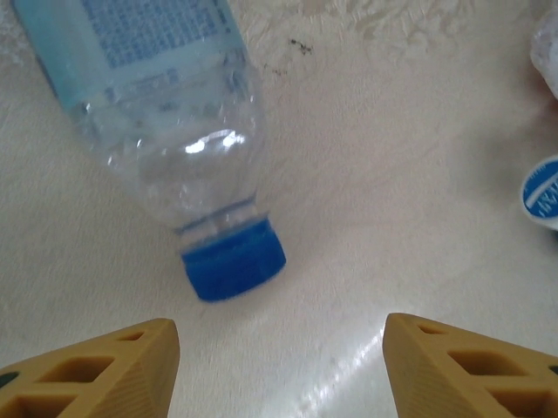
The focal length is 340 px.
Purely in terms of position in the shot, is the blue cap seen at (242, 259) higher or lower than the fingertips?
higher

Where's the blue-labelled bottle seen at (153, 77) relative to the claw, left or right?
left

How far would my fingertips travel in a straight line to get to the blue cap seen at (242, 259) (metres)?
around 0.02 m

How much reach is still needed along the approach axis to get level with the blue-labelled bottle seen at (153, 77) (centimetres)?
around 2 cm

